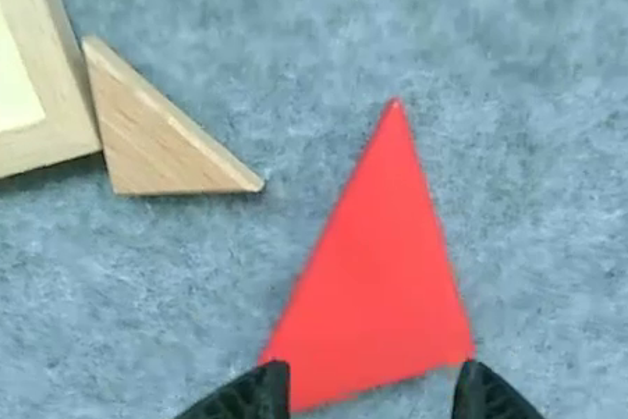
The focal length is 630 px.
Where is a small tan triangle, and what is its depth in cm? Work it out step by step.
Pixel: (155, 137)
Endpoints: (111, 185), (177, 107)
Size in the image = √((177 − 111)² + (185 − 107)²) = 102 px
True size ≈ 2.4 cm
Depth = focal length × true size ÷ size in the image = 630 × 2.4 ÷ 102 = 14.8 cm
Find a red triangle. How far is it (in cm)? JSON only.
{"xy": [376, 277], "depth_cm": 15.5}
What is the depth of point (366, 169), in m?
0.147
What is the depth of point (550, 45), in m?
0.139
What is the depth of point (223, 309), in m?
0.165
